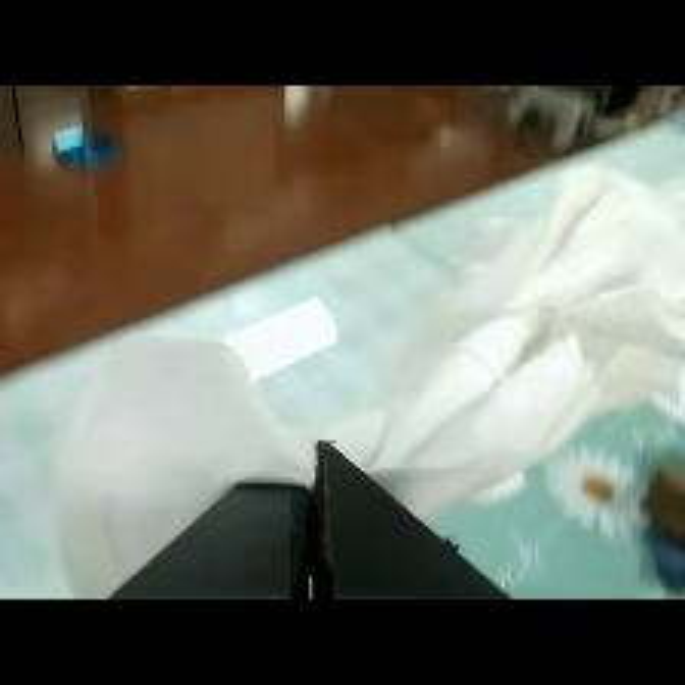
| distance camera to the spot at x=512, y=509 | 782 millimeters |
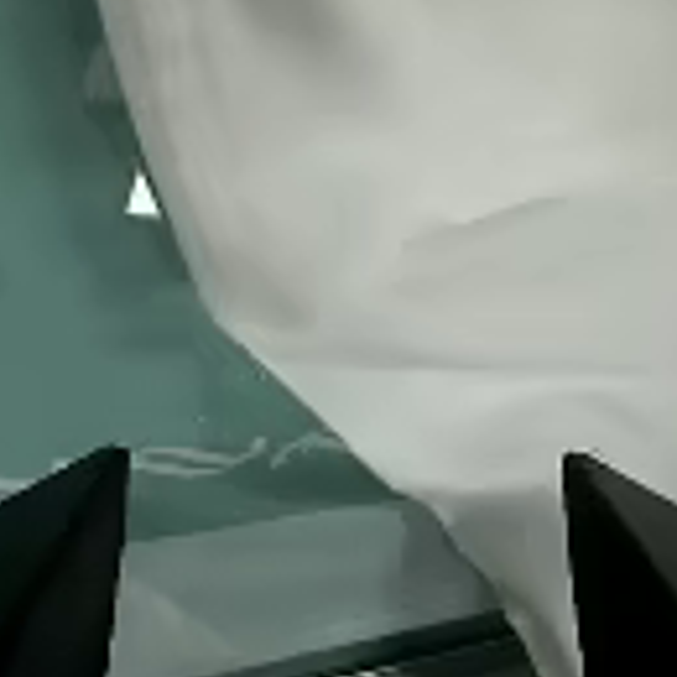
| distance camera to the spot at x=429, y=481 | 250 millimeters |
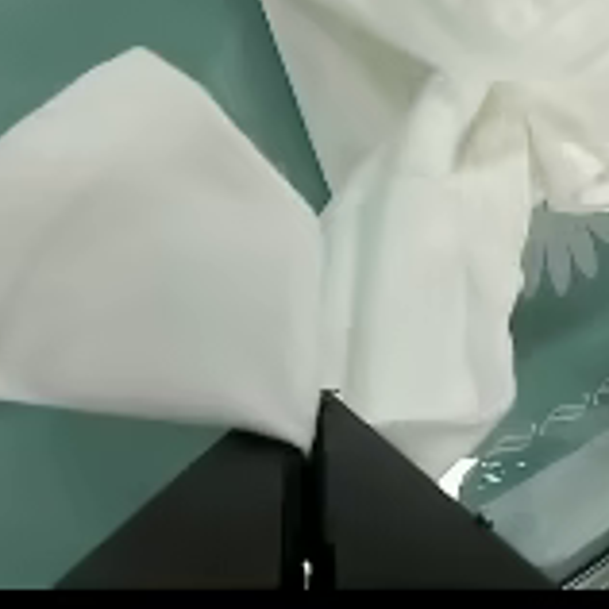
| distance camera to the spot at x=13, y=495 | 276 millimeters |
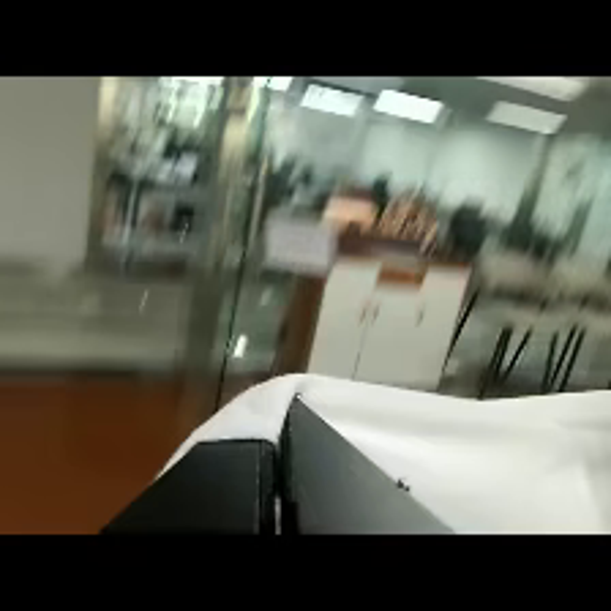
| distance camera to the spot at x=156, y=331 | 1911 millimeters |
